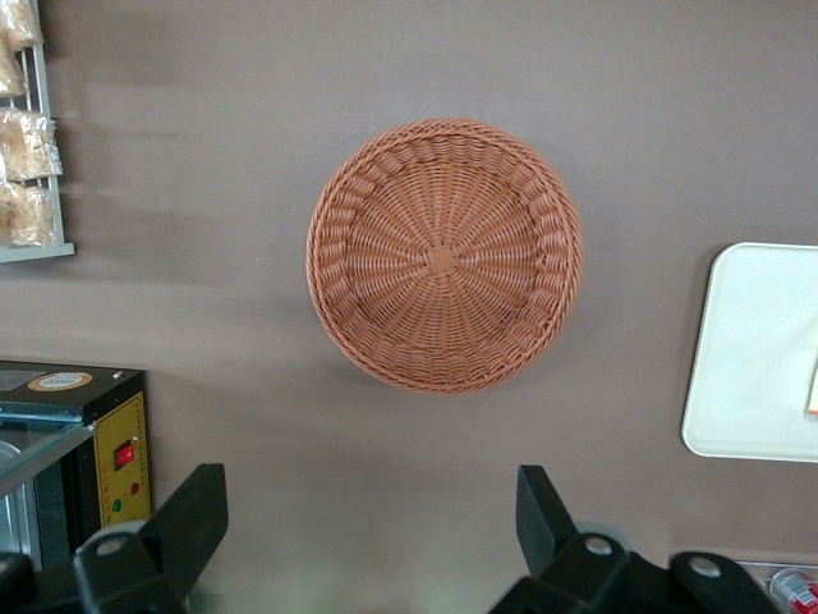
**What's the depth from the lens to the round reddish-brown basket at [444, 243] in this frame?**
I'd estimate 22.3 inches.

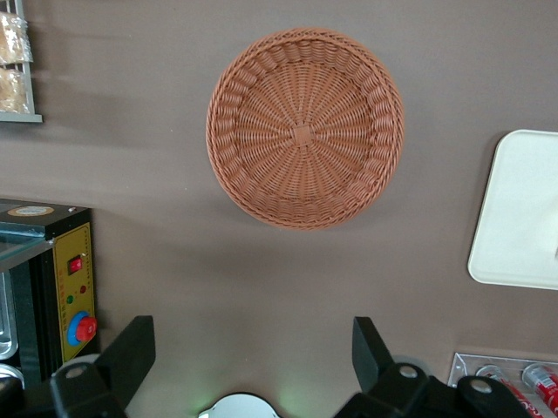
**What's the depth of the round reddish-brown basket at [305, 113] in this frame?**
I'd estimate 20.9 inches.

